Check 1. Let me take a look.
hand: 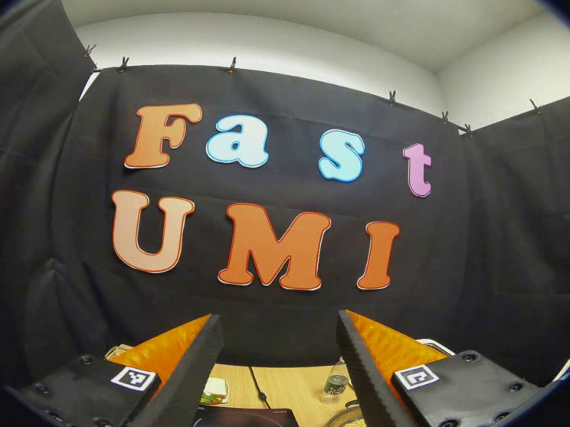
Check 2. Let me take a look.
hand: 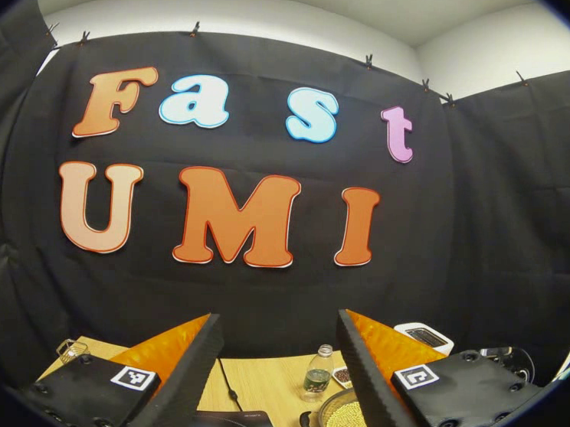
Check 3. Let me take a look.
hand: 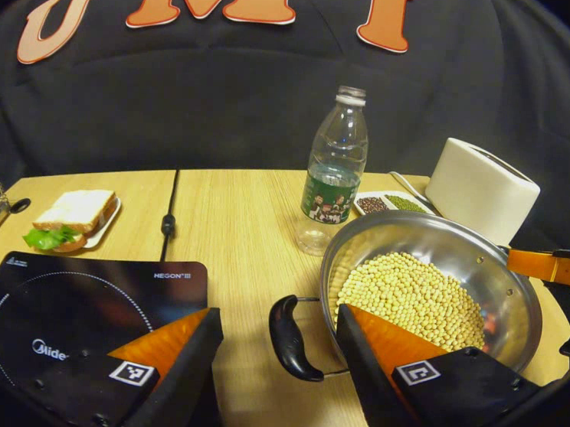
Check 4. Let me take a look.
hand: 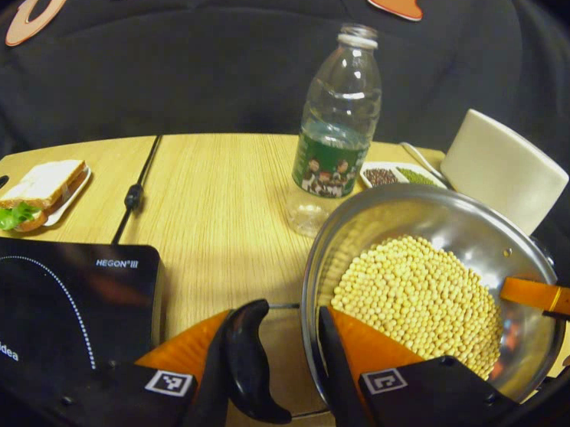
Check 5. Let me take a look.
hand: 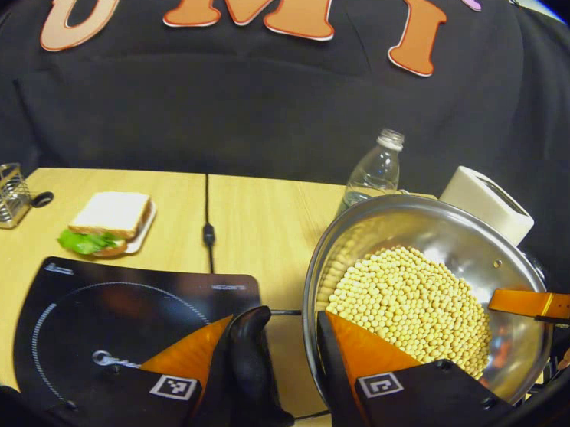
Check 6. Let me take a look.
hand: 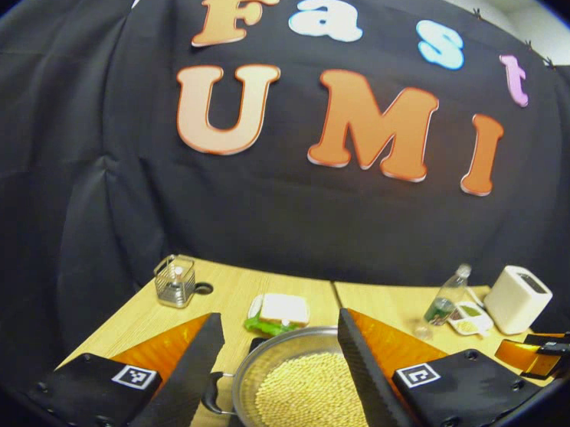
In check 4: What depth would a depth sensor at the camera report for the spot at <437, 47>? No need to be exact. 34 centimetres
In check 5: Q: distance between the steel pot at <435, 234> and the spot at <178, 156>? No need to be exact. 55 centimetres
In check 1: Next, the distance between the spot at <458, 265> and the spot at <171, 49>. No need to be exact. 268 centimetres
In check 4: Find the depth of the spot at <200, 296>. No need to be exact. 19 centimetres
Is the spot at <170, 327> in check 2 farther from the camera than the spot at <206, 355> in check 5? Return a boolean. true
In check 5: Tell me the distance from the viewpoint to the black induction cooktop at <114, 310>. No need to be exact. 18 centimetres
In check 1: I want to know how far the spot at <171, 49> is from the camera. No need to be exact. 149 centimetres
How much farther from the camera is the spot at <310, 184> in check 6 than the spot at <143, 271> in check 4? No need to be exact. 53 centimetres
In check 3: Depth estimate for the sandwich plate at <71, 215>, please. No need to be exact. 24 centimetres
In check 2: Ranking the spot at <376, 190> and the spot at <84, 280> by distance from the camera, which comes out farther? the spot at <376, 190>
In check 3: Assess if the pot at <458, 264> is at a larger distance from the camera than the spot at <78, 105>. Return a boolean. false
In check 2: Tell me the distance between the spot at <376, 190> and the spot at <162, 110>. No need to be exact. 77 centimetres
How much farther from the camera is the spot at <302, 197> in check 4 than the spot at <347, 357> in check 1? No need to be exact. 12 centimetres
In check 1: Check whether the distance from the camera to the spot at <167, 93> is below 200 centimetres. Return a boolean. true
